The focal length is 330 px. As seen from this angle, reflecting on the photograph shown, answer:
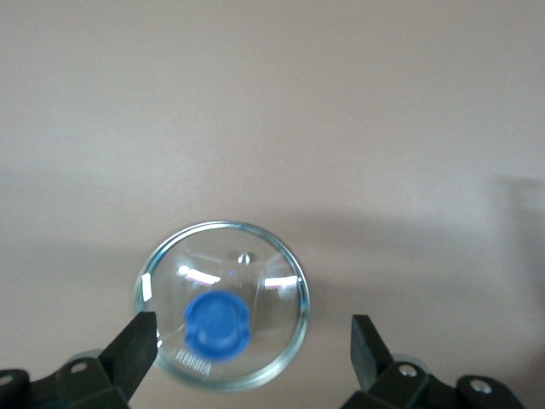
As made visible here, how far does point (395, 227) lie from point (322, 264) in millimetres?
85

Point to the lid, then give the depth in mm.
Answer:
(264, 264), 334 mm

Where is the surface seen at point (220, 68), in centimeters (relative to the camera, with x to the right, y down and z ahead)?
(-5.4, -13.8, 32.5)

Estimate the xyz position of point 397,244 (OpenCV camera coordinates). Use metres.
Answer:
(0.127, 0.037, 0.342)

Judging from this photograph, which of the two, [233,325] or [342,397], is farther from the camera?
[342,397]

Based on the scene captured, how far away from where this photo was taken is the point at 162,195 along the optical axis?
32.5 cm

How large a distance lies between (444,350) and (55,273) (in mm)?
407

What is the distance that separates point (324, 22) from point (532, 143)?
0.254 m

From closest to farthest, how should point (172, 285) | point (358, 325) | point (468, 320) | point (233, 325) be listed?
1. point (358, 325)
2. point (233, 325)
3. point (172, 285)
4. point (468, 320)

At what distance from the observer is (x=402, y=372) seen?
0.338 feet

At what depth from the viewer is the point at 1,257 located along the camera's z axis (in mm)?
318

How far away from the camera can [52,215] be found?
0.319 meters

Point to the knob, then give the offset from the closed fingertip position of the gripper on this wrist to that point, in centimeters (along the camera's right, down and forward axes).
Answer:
(217, 324), offset (-3.8, 3.5, 11.3)

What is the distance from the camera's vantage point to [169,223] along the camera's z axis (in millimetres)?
327

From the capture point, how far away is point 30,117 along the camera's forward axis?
0.315 meters

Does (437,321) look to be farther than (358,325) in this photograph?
Yes

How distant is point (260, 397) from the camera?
0.339 meters

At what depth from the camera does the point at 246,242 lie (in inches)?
13.07

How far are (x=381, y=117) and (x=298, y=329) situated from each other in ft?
0.765
